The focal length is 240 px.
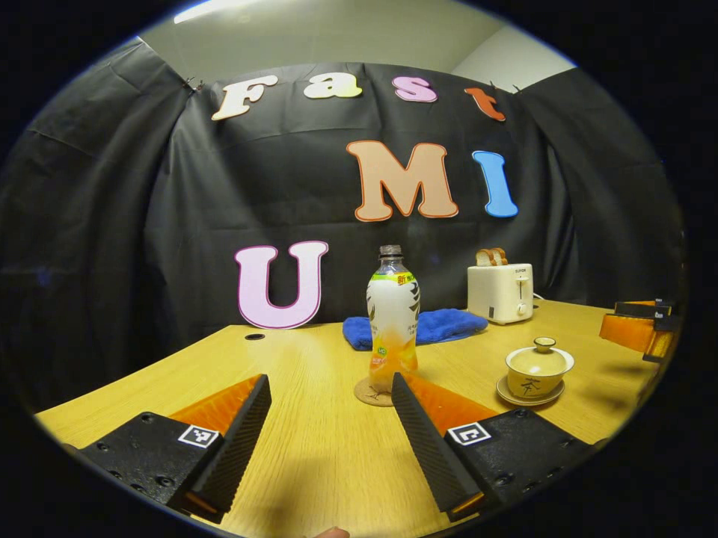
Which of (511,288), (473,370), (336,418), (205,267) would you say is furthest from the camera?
(205,267)

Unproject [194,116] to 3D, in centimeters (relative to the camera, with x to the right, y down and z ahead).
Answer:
(-62.8, -71.8, 60.0)

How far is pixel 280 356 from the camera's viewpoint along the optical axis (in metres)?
0.434

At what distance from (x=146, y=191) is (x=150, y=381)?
72.3 centimetres

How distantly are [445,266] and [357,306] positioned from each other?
1.046 feet

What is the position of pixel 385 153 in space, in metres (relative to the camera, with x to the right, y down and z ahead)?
(0.100, -0.438, 0.716)

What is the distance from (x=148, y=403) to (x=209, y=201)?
69.6 cm

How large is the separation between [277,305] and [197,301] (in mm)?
266

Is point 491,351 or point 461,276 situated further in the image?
point 461,276

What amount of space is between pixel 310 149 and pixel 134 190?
64.4 centimetres

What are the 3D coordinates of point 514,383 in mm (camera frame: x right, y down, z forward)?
(179, 140, 195)

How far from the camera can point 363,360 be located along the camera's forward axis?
41.0 centimetres

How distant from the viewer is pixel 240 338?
1.791ft

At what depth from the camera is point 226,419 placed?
2.89 inches

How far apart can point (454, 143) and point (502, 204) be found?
12.61 inches

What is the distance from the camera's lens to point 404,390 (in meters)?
0.116

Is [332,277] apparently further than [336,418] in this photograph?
Yes

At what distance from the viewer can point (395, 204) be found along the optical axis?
0.723 m

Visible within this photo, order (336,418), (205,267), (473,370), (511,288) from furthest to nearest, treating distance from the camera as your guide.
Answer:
(205,267) → (511,288) → (473,370) → (336,418)

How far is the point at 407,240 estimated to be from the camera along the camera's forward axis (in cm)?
73.1

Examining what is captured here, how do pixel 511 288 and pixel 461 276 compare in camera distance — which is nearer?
pixel 511 288

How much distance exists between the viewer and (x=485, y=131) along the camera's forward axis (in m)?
0.781

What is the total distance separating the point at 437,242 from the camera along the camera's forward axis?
74.1cm
